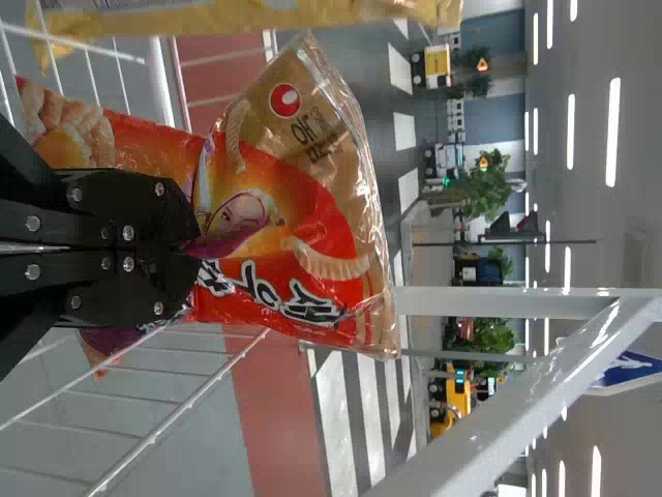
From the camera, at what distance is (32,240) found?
0.096 metres

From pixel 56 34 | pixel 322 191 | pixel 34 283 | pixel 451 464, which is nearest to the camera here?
pixel 34 283

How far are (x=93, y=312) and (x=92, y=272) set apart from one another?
12 millimetres

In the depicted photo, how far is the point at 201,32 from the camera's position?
0.727 feet

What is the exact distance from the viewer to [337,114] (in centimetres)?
18.5

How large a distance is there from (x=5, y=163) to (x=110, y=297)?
0.152ft

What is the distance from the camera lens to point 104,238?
119mm

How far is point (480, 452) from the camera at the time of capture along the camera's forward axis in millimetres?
124

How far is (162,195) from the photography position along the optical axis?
0.482ft

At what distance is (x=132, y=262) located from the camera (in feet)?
0.433

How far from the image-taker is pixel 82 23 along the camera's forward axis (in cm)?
22.6

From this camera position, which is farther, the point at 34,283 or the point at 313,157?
the point at 313,157

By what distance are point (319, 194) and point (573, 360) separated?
0.133 metres

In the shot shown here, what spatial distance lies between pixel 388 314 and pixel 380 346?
0.059 ft

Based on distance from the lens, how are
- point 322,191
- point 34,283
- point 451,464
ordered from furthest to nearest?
point 322,191, point 451,464, point 34,283

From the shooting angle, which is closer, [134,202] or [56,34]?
[134,202]

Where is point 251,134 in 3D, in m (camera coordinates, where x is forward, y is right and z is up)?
(0.188, -0.039, 0.052)

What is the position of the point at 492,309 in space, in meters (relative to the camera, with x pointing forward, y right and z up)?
(0.261, 0.101, -0.041)

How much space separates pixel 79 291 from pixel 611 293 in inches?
10.71

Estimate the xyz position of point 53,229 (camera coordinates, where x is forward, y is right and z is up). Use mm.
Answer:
(101, -71, 4)

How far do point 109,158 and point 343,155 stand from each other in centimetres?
12.7

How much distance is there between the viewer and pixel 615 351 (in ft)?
0.640

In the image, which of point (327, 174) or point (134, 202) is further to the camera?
point (327, 174)
